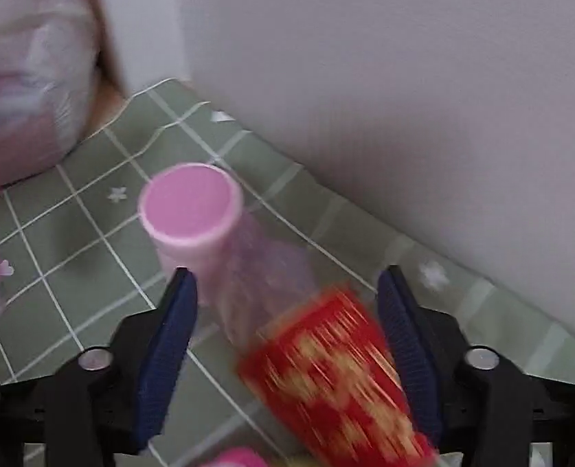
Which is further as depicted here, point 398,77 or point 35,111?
point 35,111

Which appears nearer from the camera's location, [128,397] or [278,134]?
[128,397]

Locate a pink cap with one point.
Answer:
(204,219)

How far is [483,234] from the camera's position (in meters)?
0.18

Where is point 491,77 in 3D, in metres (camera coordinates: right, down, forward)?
(0.074, -0.054, 0.132)

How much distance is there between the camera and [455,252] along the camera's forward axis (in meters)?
0.20

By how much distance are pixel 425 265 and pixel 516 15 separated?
14.0cm

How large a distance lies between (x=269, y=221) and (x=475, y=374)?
227 millimetres

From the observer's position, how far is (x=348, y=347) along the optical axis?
178 millimetres

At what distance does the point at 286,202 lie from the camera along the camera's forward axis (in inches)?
11.51

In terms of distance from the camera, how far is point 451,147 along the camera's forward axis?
0.547ft

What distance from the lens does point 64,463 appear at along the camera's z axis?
0.05 meters

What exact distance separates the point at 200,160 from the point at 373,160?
0.15 m

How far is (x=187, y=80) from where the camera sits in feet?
1.05

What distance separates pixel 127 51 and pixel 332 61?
0.18 metres

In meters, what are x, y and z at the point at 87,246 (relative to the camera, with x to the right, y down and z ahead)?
(-0.144, 0.013, 0.285)

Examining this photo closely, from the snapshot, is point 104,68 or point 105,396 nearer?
point 105,396

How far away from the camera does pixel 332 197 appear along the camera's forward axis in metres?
0.26
